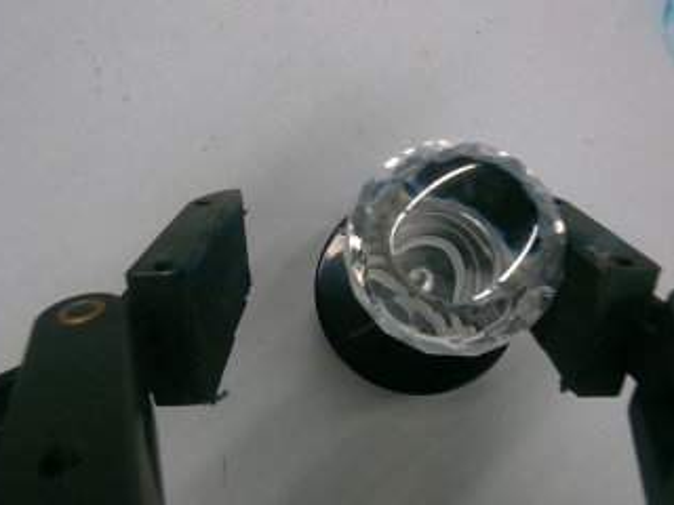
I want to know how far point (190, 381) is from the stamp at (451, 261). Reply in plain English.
roughly 2.2 inches

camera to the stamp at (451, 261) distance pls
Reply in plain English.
Maybe 3.7 inches.

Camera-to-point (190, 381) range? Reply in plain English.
It's about 3.2 inches away.

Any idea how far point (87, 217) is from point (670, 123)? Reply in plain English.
Somewhere around 7.5 inches.

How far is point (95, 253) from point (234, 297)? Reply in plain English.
About 2.7 inches, straight-line.

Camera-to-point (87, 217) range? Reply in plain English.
I'd say 5.7 inches.

